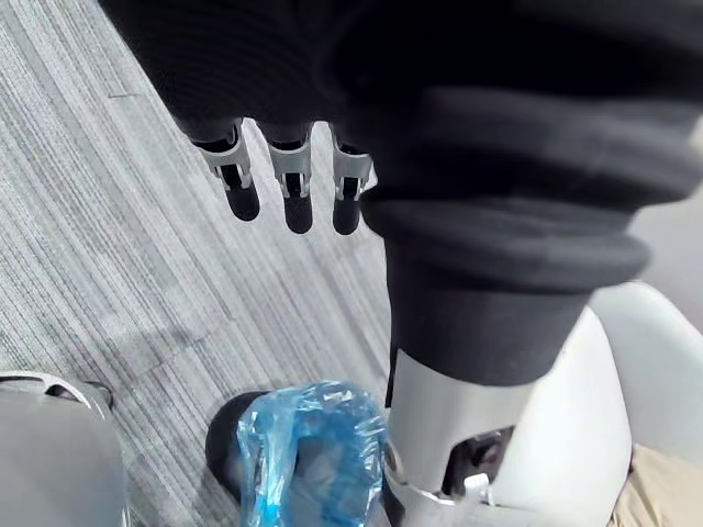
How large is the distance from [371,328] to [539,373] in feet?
2.250

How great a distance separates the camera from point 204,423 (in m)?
0.525

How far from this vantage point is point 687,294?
0.781 metres

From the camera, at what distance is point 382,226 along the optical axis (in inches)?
2.80

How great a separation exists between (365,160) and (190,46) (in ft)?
0.244

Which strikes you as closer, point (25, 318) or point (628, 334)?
point (25, 318)

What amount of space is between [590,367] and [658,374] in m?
0.270

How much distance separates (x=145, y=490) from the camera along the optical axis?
46.7 cm

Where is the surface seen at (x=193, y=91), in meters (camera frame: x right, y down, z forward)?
(-0.041, -0.045, 0.081)

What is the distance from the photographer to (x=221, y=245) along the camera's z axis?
23.07 inches

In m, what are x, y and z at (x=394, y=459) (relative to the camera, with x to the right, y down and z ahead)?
(0.009, 0.050, 0.089)

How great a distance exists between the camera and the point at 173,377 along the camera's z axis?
1.672 ft

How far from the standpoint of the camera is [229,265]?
0.587 meters

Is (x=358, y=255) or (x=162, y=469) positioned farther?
(x=358, y=255)

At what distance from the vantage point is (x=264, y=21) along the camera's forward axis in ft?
0.197

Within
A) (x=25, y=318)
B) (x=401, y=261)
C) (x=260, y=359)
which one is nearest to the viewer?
(x=401, y=261)

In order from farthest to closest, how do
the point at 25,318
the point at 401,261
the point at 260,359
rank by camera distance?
1. the point at 260,359
2. the point at 25,318
3. the point at 401,261

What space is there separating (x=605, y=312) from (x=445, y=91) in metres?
0.806

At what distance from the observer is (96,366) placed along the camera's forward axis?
0.458 m

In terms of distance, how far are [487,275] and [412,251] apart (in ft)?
0.050

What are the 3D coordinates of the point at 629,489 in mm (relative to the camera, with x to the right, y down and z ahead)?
(455, 364, 556)

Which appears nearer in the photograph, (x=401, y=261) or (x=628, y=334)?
(x=401, y=261)

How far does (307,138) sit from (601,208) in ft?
0.353
